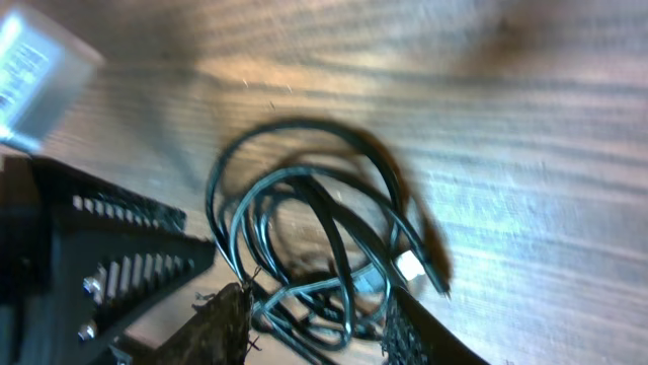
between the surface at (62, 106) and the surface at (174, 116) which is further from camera the surface at (174, 116)
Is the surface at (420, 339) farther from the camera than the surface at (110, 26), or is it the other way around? the surface at (110, 26)
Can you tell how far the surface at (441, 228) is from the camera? 14.8 cm
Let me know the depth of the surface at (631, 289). 12.5 cm
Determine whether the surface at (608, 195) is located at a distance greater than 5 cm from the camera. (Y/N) Y
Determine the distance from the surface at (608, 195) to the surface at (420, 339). 9.7 cm
